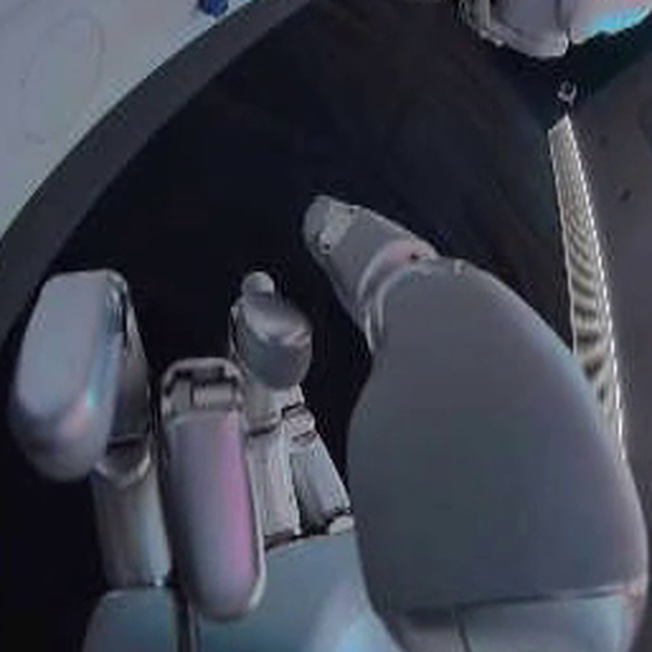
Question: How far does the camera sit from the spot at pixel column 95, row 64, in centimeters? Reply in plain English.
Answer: The camera is separated from the spot at pixel column 95, row 64 by 16.4 cm.

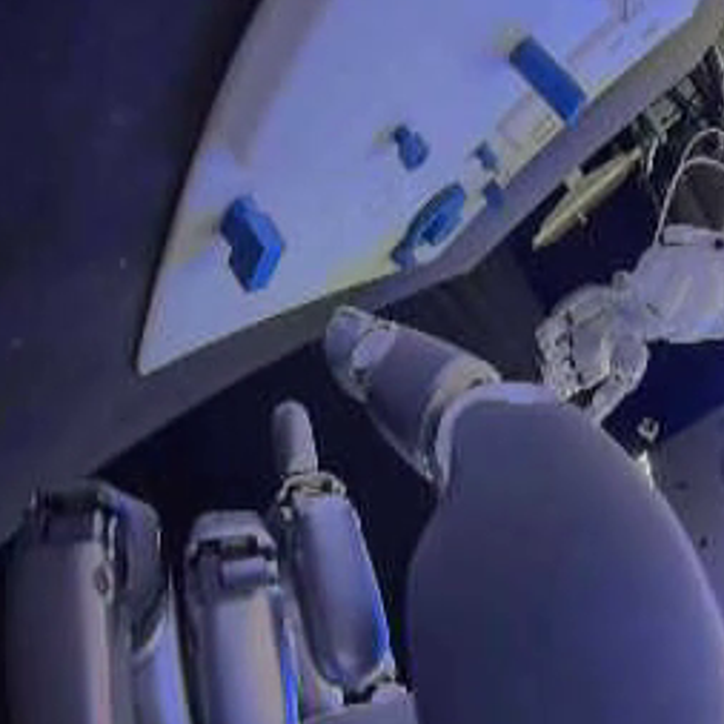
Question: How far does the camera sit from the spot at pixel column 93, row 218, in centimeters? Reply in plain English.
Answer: The camera is separated from the spot at pixel column 93, row 218 by 10.9 cm.

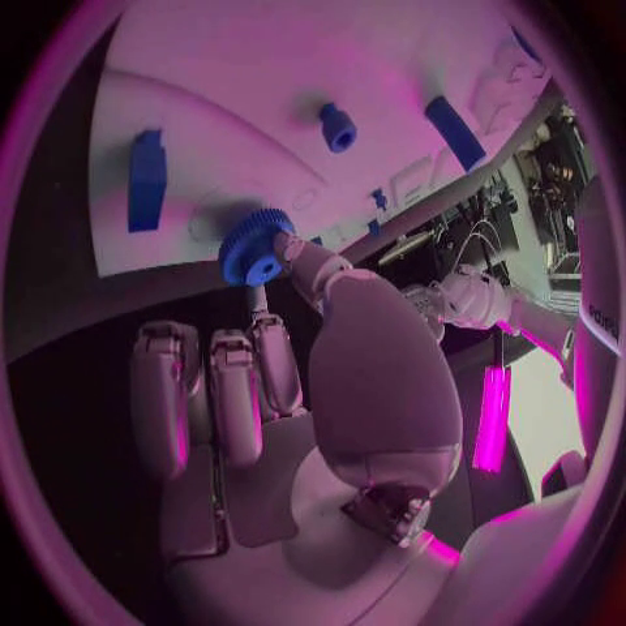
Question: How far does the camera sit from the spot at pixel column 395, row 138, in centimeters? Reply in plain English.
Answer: The camera is separated from the spot at pixel column 395, row 138 by 9.6 cm.

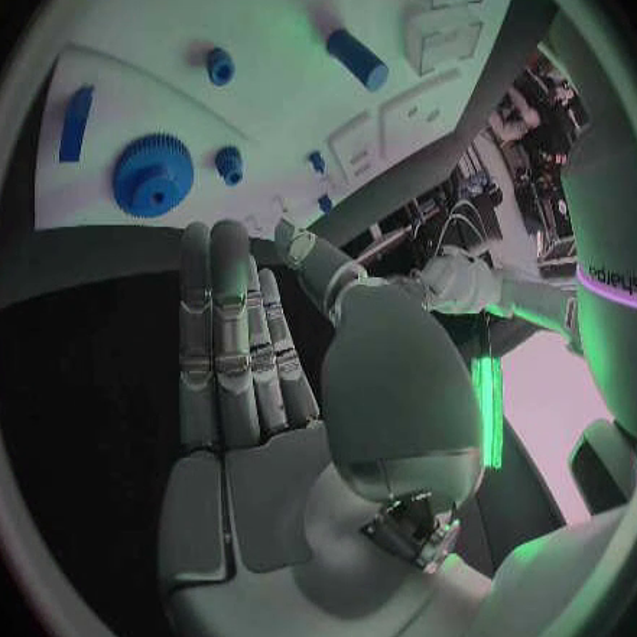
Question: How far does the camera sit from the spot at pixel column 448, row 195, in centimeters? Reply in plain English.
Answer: The camera is separated from the spot at pixel column 448, row 195 by 62.4 cm.

